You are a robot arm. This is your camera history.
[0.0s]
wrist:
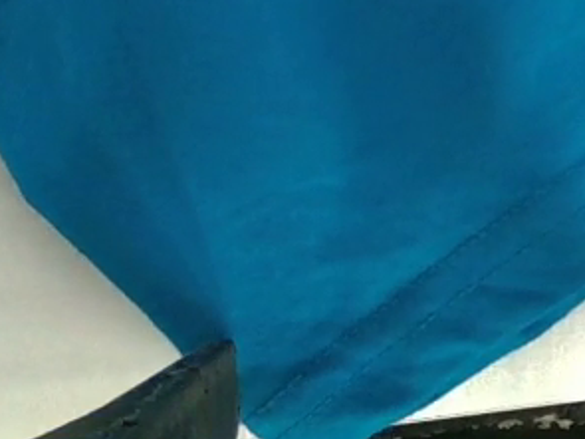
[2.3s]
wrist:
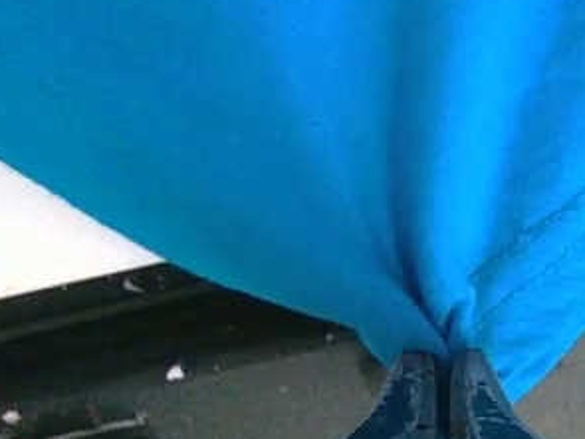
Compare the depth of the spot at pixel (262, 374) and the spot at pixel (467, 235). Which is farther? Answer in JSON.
{"value": "spot at pixel (262, 374)"}
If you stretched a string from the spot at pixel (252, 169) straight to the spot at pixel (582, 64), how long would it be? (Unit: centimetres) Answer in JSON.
{"value_cm": 5.3}
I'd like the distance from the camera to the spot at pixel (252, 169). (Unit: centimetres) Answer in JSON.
{"value_cm": 13.7}
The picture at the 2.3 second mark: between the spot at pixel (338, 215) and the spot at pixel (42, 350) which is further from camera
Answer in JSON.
{"value": "spot at pixel (42, 350)"}
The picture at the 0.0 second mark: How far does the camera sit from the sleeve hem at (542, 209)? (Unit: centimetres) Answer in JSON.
{"value_cm": 14.5}
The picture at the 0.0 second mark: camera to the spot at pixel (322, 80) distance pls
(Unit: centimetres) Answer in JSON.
{"value_cm": 13.8}
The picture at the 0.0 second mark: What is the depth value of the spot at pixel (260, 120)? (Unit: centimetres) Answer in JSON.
{"value_cm": 14.1}
